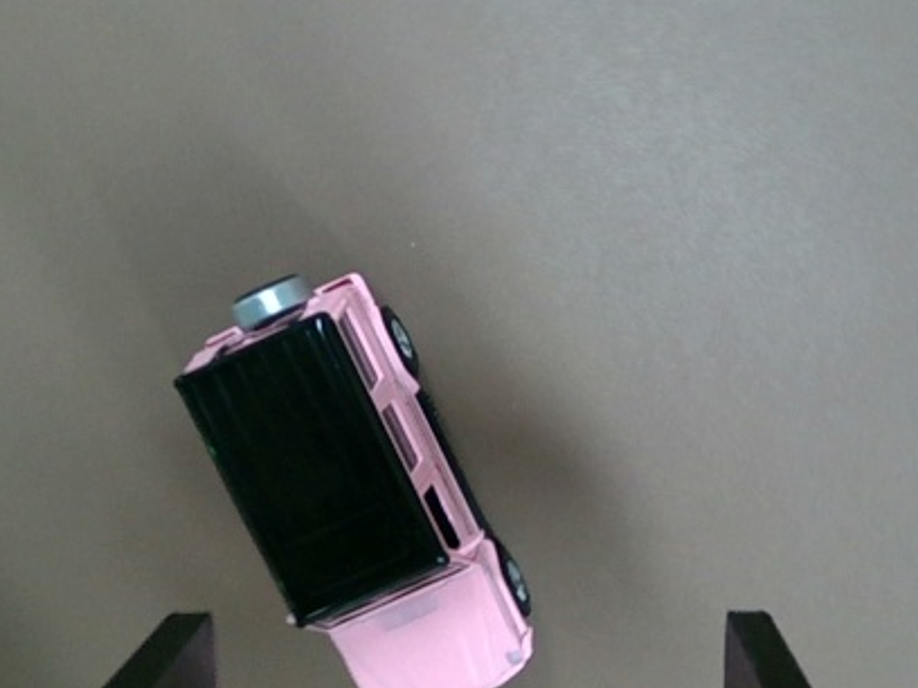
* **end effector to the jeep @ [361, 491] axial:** 0.056 metres
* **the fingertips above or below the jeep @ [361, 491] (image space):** below
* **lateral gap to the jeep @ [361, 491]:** left: 0.031 metres
